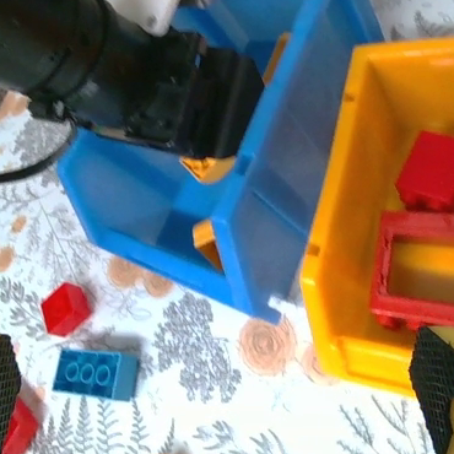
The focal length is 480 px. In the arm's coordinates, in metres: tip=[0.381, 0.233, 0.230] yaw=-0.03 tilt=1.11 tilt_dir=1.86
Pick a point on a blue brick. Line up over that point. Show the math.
Blue brick: at (100, 373)
Going straight down, the gripper lands at: (430, 429)
Offset right in the picture ≈ -0.213 m
Offset up in the picture ≈ 0.047 m
Picture right, in the arm's axes = (cos(yaw), sin(yaw)) = (cos(-0.03), sin(-0.03)) = (1.000, -0.030)
Picture up, in the arm's axes = (-sin(yaw), cos(yaw)) = (0.030, 1.000)
Move = offset right × picture right + offset up × picture up = -0.213 × (1.000, -0.030) + 0.047 × (0.030, 1.000) = (-0.212, 0.053) m
Target = tip + move = (0.381, 0.233) + (-0.212, 0.053) = (0.169, 0.286) m
Distance to move = √((-0.212)² + 0.053²) = 0.219 m
Lined up to begin with (within 0.02 m)? 0.219 ≥ 0.02, so no
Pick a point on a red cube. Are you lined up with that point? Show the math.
Red cube: at (441, 171)
Going straight down, the gripper lands at: (430, 429)
Offset right in the picture ≈ 0.043 m
Offset up in the picture ≈ 0.123 m
Picture right, in the arm's axes = (cos(yaw), sin(yaw)) = (cos(-0.03), sin(-0.03)) = (1.000, -0.030)
Picture up, in the arm's axes = (-sin(yaw), cos(yaw)) = (0.030, 1.000)
Move = offset right × picture right + offset up × picture up = 0.043 × (1.000, -0.030) + 0.123 × (0.030, 1.000) = (0.047, 0.122) m
Target = tip + move = (0.381, 0.233) + (0.047, 0.122) = (0.428, 0.355) m
Distance to move = √(0.047² + 0.122²) = 0.131 m
Lined up (within 0.02 m)? 0.131 ≥ 0.02, so no
